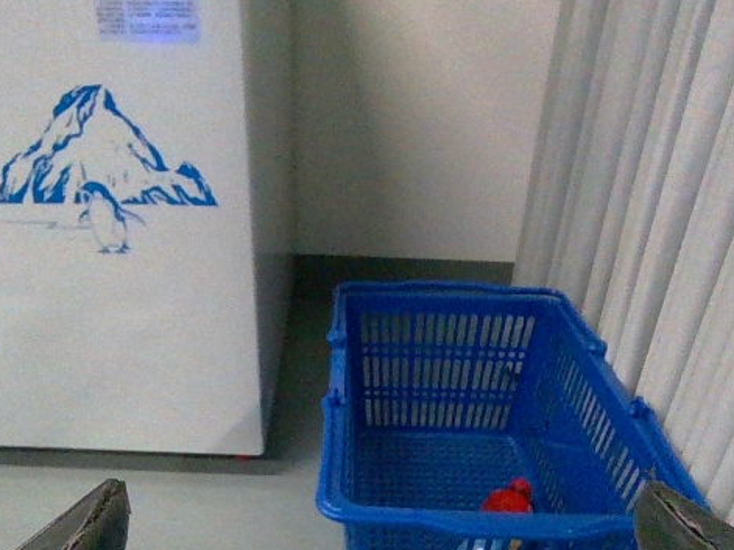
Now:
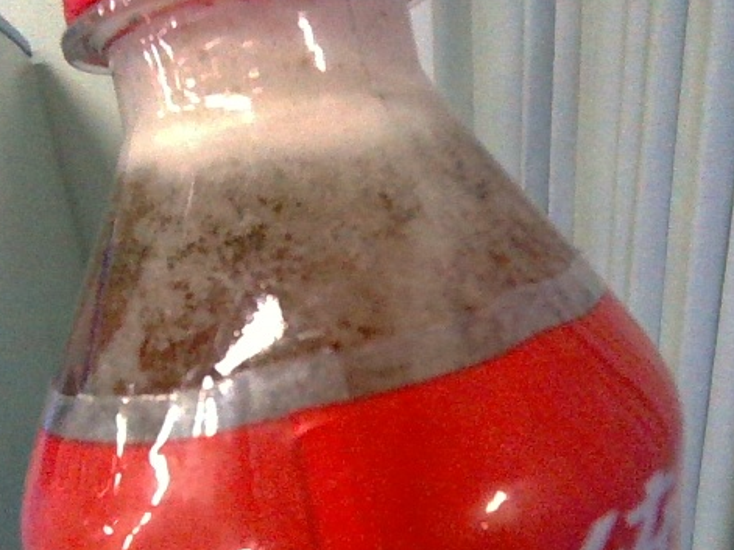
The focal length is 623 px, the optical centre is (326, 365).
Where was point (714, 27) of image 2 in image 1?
out of view
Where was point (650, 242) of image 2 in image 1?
out of view
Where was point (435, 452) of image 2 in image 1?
out of view
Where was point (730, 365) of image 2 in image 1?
out of view
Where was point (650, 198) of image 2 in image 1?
out of view
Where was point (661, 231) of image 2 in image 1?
out of view
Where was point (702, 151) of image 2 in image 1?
out of view
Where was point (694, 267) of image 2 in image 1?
out of view
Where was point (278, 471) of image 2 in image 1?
out of view
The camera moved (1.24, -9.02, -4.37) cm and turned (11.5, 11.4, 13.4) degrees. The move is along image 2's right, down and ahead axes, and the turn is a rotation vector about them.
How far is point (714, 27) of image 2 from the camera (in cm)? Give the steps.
Same point in image 1: out of view, so can't triangulate
Depth by eye ≈ 33.3 cm
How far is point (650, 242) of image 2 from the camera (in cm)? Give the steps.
Same point in image 1: out of view, so can't triangulate
Depth by eye ≈ 41.9 cm
